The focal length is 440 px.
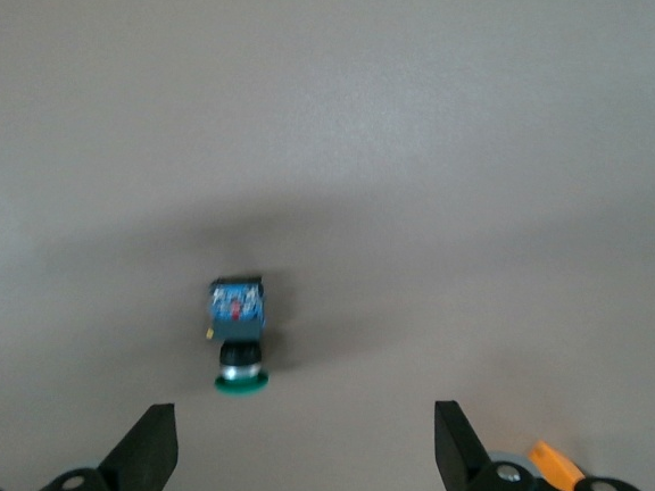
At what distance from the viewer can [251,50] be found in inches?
11.76

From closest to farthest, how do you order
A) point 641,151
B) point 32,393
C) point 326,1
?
point 326,1, point 641,151, point 32,393

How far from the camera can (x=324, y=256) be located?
1.064 ft

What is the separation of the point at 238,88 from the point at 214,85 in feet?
0.05

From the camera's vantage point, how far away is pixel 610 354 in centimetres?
34.2

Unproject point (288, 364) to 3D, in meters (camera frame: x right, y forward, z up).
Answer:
(-0.030, 0.338, -0.091)

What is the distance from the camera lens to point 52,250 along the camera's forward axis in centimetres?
31.9

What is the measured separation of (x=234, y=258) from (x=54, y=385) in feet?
0.57

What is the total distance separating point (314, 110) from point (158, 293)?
17.5 cm

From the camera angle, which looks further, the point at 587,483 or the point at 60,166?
the point at 60,166

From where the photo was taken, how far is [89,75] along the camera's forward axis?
0.981ft

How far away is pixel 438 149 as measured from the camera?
313mm

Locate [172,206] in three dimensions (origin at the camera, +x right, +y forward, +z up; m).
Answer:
(-0.111, 0.316, 0.028)

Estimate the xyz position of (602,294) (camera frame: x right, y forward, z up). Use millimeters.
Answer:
(212, 334, -38)

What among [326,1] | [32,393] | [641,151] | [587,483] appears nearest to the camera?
[587,483]

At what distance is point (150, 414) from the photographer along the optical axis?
5.51 inches

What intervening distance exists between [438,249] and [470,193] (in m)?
0.05

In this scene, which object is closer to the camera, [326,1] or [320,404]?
[326,1]

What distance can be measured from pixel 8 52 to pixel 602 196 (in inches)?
16.80

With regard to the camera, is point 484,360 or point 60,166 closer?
point 60,166

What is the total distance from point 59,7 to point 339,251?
24.8 centimetres

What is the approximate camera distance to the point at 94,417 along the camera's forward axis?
34.1 cm

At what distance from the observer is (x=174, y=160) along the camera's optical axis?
0.31 m
